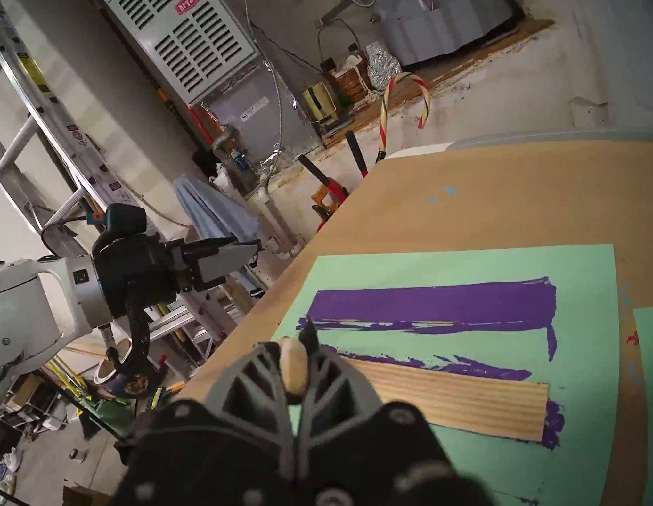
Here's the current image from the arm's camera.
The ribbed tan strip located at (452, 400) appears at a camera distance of 191 mm.
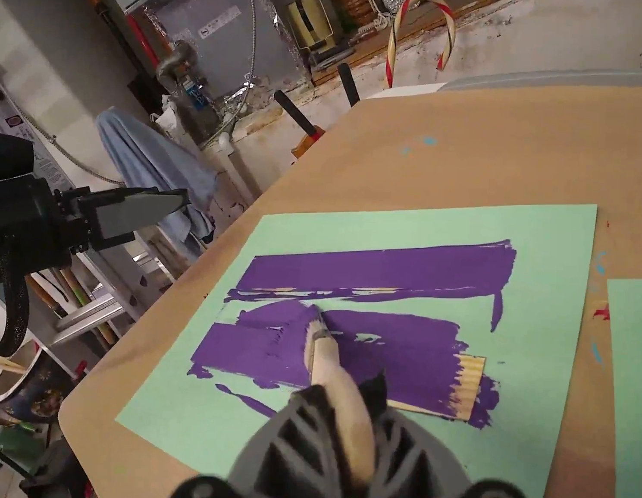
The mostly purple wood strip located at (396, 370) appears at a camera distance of 216 mm.
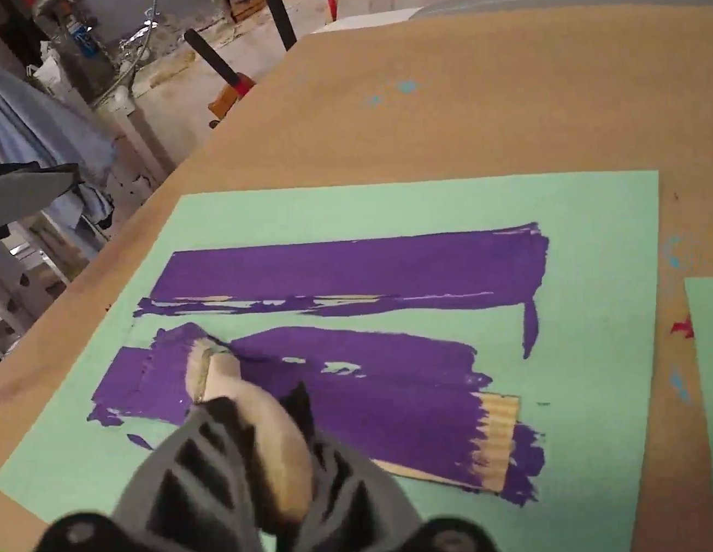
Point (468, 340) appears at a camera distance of 210 mm.
